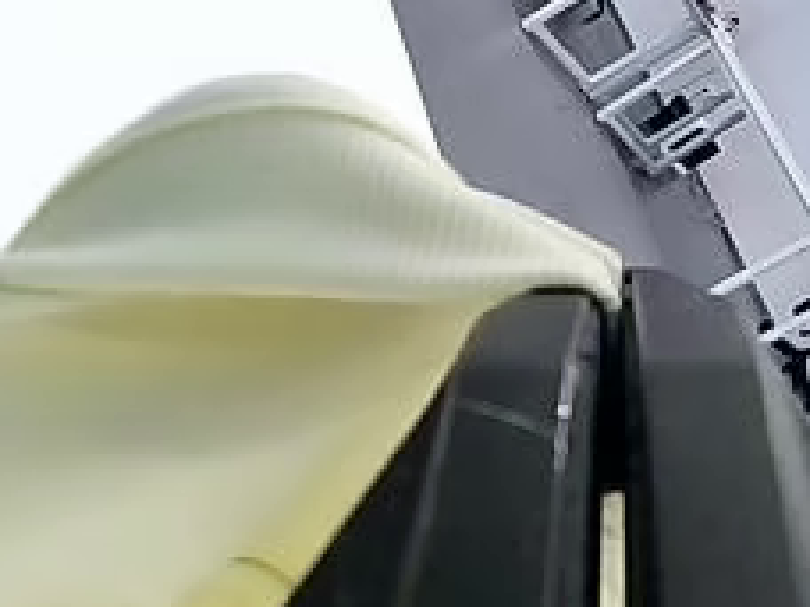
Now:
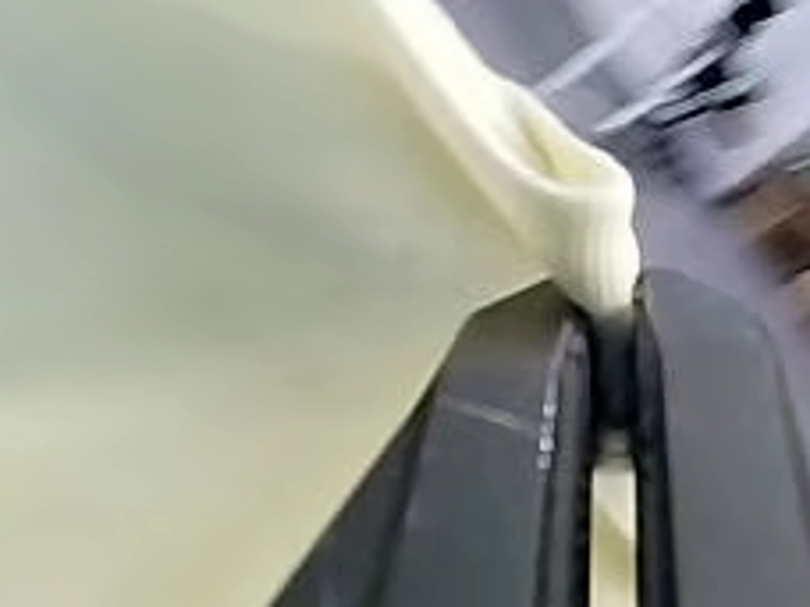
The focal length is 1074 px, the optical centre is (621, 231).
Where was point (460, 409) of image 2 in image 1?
on the gripper
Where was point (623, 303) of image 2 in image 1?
on the gripper
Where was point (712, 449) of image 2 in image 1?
on the gripper
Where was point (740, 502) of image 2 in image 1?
on the gripper
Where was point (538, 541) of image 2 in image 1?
on the gripper
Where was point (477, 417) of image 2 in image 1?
on the gripper
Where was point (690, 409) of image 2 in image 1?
on the gripper
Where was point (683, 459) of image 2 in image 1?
on the gripper
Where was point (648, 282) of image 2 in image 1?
on the gripper
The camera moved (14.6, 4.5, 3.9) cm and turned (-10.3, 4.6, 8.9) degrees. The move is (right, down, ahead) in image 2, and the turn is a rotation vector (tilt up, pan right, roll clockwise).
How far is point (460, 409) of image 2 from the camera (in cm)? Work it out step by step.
Match in image 1: it moves with the camera, so can't triangulate
Depth by eye ≈ 7.2 cm
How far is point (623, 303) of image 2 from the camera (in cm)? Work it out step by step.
Match in image 1: it moves with the camera, so can't triangulate
Depth by eye ≈ 8.7 cm
